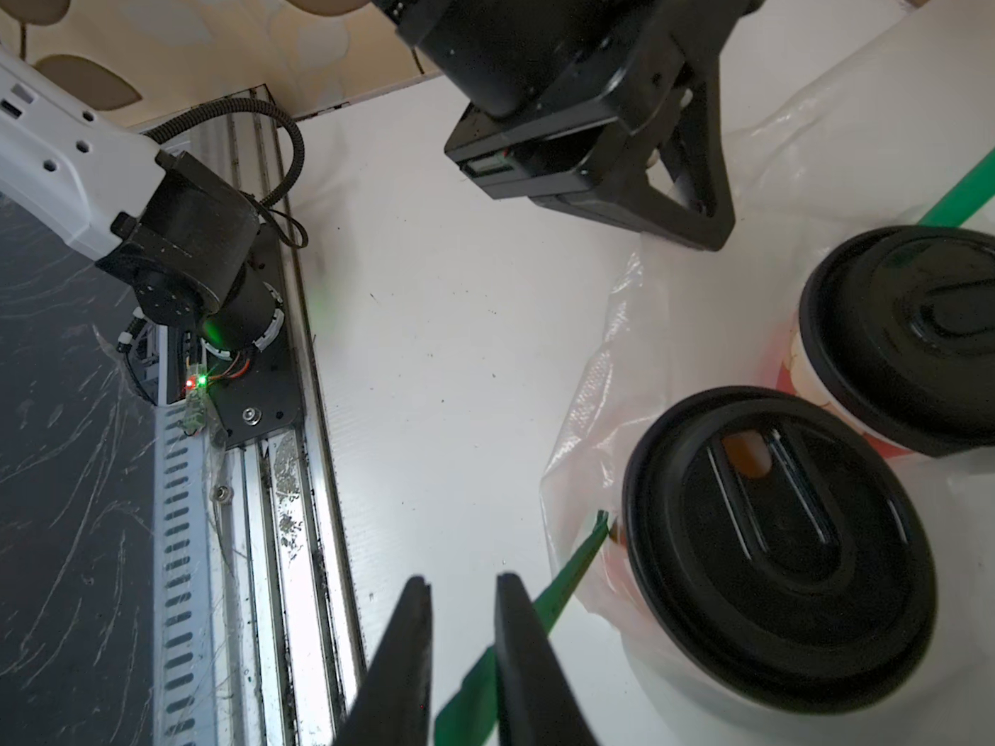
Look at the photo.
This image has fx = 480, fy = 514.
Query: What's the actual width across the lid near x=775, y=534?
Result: Roughly 3.4 inches.
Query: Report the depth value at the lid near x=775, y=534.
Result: Roughly 5.7 inches.
